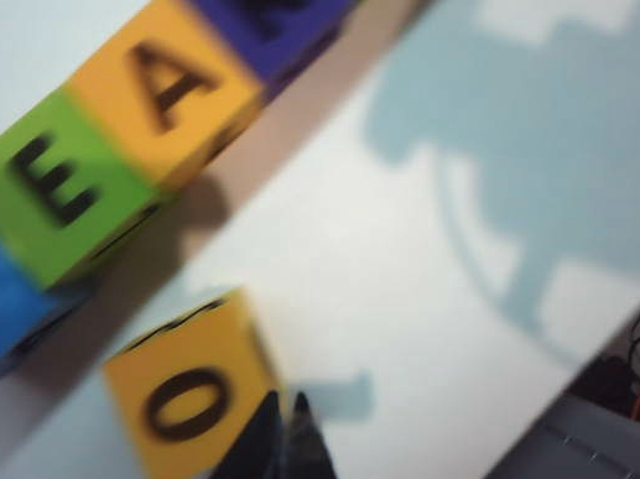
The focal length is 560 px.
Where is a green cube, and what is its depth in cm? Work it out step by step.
Pixel: (50, 188)
Edges: (0, 243), (107, 144)
Size in pixels = sqrt((107 - 0)^2 + (243 - 144)^2) = 146 px
Actual size: about 4.5 cm
Depth = focal length * actual size / size in pixels = 560 * 4.5 / 146 = 17.3 cm
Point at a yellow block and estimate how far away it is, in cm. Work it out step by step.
Pixel: (165, 88)
Edges: (114, 142), (223, 40)
Size in pixels = sqrt((223 - 114)^2 + (142 - 40)^2) = 149 px
Actual size: about 4.8 cm
Depth = focal length * actual size / size in pixels = 560 * 4.8 / 149 = 18.0 cm
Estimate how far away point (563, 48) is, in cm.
27.5
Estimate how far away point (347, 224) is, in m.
0.262
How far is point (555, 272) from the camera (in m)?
0.272
